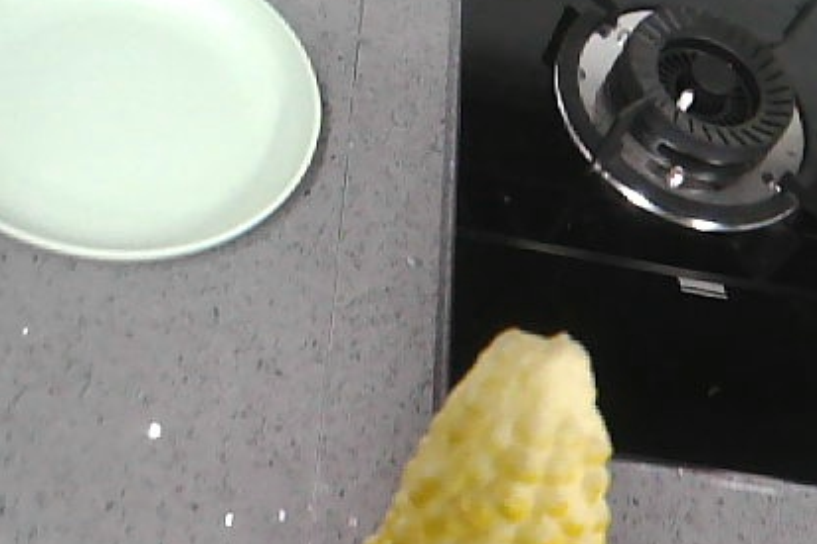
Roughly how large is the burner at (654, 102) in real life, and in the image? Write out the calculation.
True size ≈ 17.2 cm
Edge pixels: (556, 60), (816, 171)
Apparent size = sqrt((816 - 556)^2 + (171 - 60)^2) = 283 px
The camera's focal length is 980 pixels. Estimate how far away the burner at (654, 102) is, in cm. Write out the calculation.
Depth = focal length * true size / apparent size = 980 * 17.2 / 283 = 59.6 cm
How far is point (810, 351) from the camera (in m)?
0.556
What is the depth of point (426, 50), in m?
0.583
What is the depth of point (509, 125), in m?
0.568
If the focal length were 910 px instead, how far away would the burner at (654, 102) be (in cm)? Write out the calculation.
Depth = focal length * true size / apparent size = 910 * 17.2 / 283 = 55.3 cm
